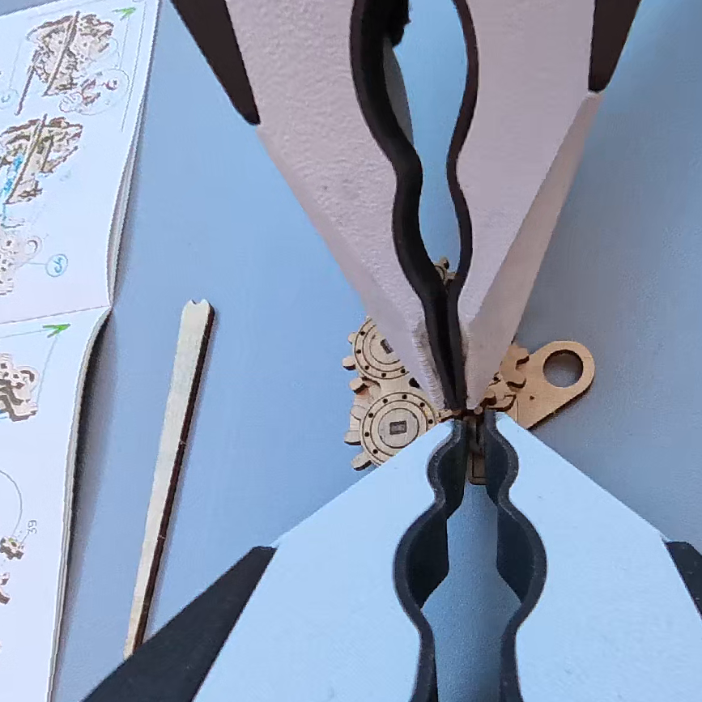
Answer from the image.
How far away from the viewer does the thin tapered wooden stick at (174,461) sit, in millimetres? 189 millimetres.
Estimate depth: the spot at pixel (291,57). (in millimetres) 123 millimetres.
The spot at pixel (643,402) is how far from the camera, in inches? 6.0 inches.
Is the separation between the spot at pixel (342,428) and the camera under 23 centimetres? Yes.
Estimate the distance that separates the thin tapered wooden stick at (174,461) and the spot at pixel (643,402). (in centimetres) 12.6 centimetres.
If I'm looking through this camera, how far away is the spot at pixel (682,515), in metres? 0.135 metres.
